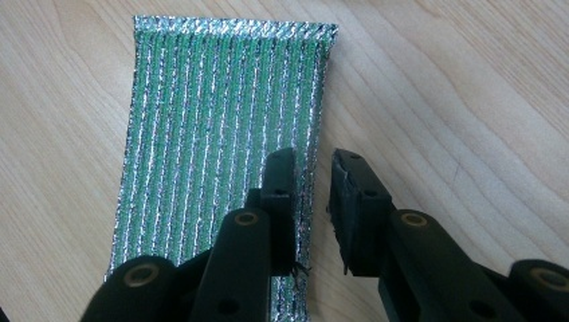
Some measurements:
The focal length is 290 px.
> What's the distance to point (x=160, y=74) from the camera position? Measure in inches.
about 5.5 in
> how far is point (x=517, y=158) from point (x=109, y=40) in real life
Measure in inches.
about 8.0 in
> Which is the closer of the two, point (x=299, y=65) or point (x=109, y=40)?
point (x=299, y=65)
